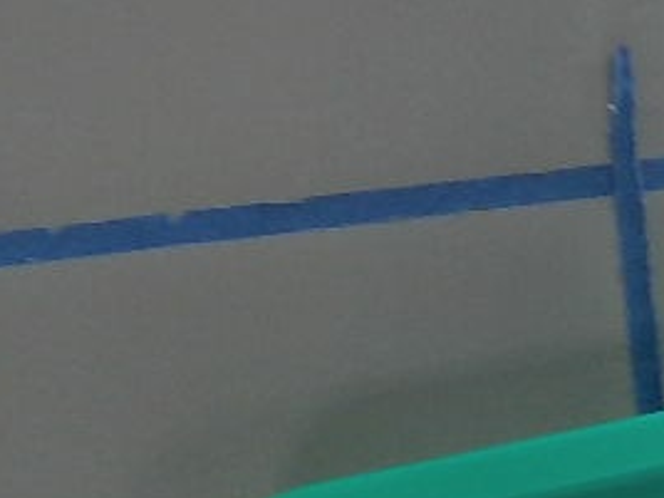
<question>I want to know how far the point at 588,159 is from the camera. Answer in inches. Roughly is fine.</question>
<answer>14 inches</answer>
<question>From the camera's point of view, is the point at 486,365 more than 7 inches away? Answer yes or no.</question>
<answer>yes</answer>
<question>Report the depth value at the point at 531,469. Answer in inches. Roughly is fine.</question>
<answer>13 inches</answer>
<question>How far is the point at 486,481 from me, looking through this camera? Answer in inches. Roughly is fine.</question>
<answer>13 inches</answer>
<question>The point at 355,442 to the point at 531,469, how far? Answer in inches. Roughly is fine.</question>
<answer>2 inches</answer>
